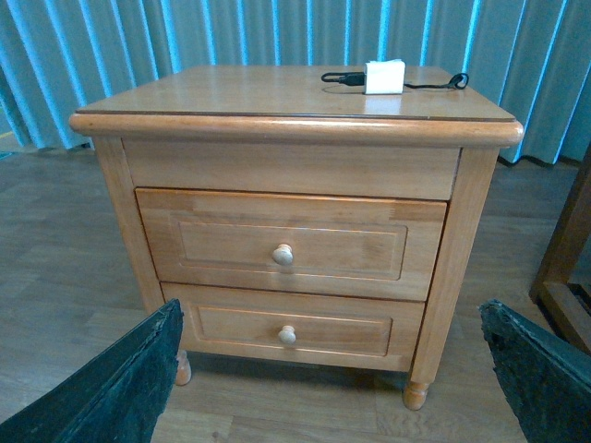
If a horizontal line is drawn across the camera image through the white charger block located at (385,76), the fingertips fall below it.
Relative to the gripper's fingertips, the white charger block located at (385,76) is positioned 0.103 m right, 0.002 m up and 0.419 m forward.
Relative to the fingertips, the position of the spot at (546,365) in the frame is lower.
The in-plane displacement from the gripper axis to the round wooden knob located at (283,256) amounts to 0.024 m left and 0.188 m down.
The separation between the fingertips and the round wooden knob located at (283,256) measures 0.351 m.
